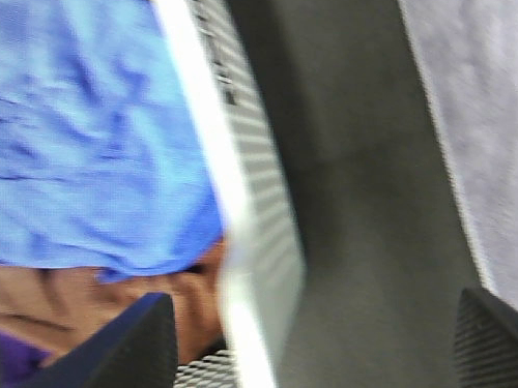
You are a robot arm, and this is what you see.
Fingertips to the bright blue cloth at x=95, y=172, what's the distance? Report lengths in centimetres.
23.1 cm
